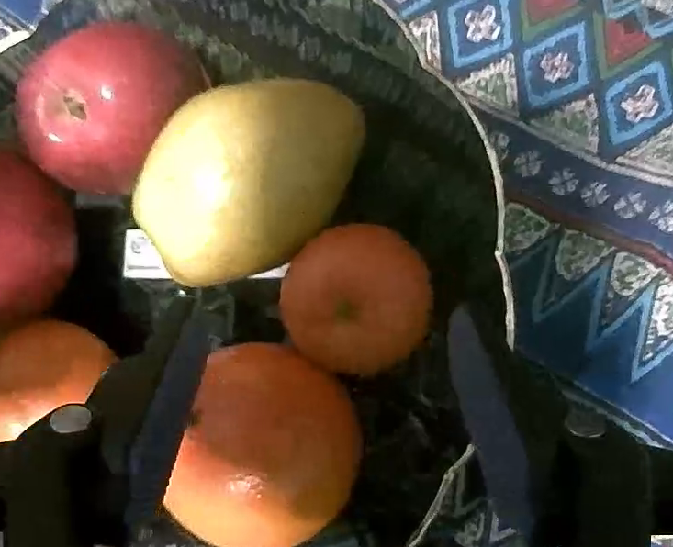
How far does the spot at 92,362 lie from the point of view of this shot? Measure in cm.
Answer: Relative to the camera, the spot at 92,362 sits at a depth of 18.0 centimetres.
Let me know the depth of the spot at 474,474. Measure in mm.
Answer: From where the picture was taken, the spot at 474,474 is about 168 millimetres away.
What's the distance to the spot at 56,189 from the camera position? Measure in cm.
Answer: Along the camera's viewing axis, the spot at 56,189 is 18.8 centimetres out.
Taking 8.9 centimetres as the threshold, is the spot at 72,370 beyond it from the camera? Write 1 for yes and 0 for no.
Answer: 1
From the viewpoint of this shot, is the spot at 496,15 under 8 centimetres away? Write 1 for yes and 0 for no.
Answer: 0
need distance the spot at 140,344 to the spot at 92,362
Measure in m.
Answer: Straight-line distance, the spot at 140,344 to the spot at 92,362: 0.037 metres.
